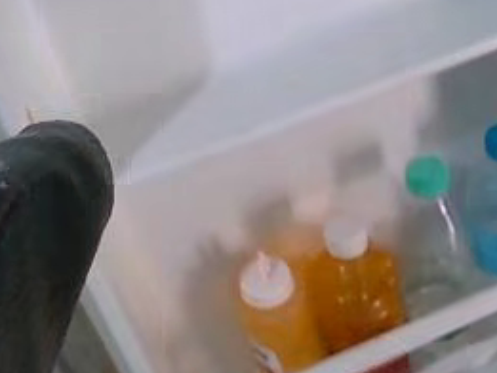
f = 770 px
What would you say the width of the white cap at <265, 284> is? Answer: about 3.9 cm
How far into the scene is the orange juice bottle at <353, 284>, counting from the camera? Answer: about 57.7 cm
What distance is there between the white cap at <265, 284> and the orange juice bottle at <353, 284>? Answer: about 6.5 cm
